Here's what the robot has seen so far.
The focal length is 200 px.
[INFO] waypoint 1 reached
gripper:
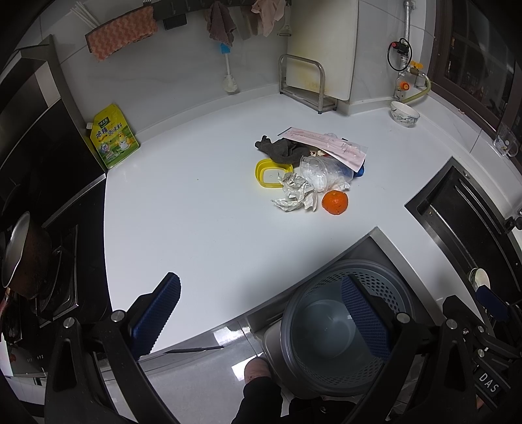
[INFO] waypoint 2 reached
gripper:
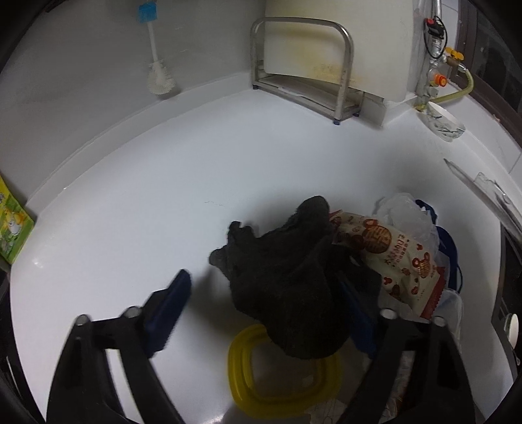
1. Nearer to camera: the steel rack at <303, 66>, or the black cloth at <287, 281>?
The black cloth is nearer.
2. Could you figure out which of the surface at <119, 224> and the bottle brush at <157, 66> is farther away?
Probably the bottle brush at <157, 66>.
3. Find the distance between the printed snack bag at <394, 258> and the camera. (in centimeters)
The camera is 10.5 cm from the printed snack bag at <394, 258>.
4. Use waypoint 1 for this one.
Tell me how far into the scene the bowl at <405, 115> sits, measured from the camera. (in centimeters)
It's about 46.4 cm away.
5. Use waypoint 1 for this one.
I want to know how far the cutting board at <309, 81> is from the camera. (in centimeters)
Roughly 49.9 cm from the viewpoint.
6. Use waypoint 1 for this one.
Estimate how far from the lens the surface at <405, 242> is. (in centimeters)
About 29.0 cm.
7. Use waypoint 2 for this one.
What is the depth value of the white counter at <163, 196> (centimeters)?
The depth is 20.1 cm.
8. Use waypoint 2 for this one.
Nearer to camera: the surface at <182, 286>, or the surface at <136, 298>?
The surface at <182, 286> is nearer the lens.
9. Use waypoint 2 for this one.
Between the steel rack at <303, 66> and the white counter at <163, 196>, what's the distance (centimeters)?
approx 29.7 cm
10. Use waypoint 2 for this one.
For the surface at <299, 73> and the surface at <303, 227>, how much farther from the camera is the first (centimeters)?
The gap is 13.3 cm.
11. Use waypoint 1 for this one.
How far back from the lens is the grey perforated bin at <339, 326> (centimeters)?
Maybe 50.1 cm.
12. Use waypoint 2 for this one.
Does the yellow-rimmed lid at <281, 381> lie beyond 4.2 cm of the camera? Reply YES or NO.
YES
